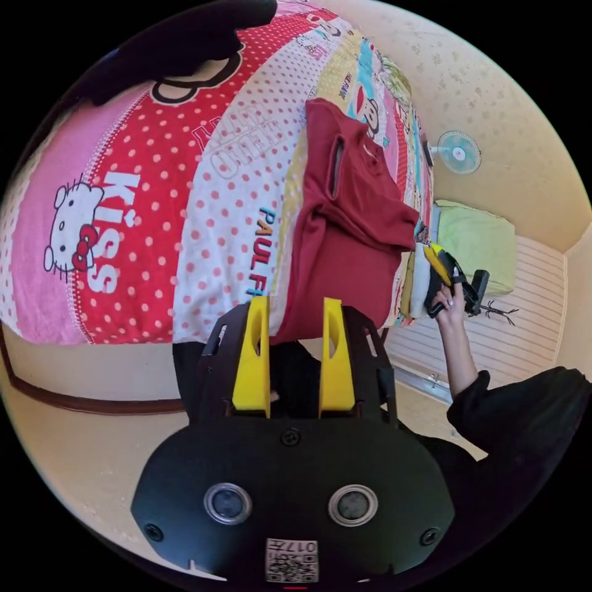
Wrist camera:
range to the surface at (197, 298) (mm) ... 190
true distance the surface at (197, 298) to the surface at (152, 224) (mm) ... 102
depth at the surface at (215, 301) (mm) ... 208
the surface at (214, 186) camera depth (mm) ... 167
farther object (the surface at (168, 235) | the surface at (267, 224)) ... surface at (267, 224)
